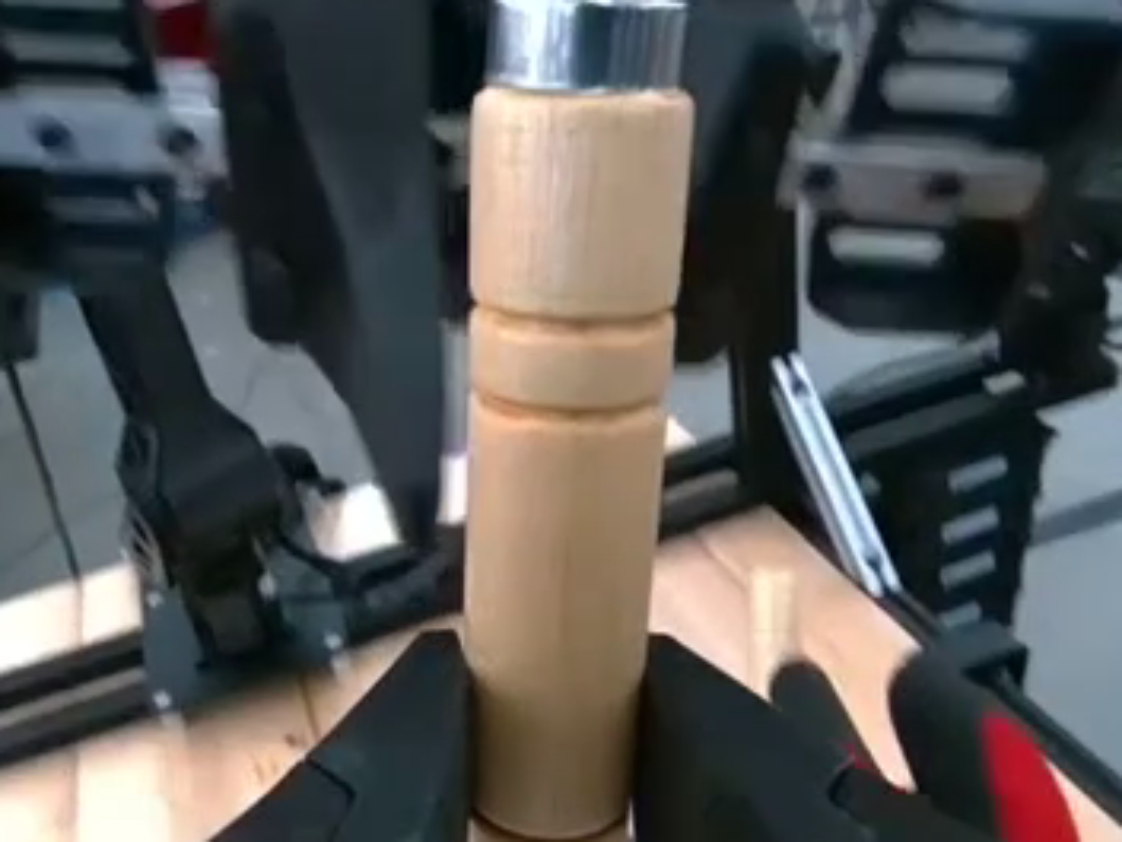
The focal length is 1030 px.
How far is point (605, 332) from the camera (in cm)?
8.3
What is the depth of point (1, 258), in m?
0.175
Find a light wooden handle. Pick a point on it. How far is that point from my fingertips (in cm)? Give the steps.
Where the fingertips would meet: at (552, 692), depth ≈ 11.0 cm
Light wooden handle: at (580, 154), depth ≈ 7.8 cm
Forward = object depth − fingertip depth = 7.8 − 11.0 = -3.2 cm
Right of the fingertips ≈ -0.1 cm
Down from the fingertips ≈ -4.6 cm
Straight-line distance = √(forward² + right² + down²) = √((-3.2)² + (-0.1)² + (-4.6)²) = 5.6 cm
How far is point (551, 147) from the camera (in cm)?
7.8
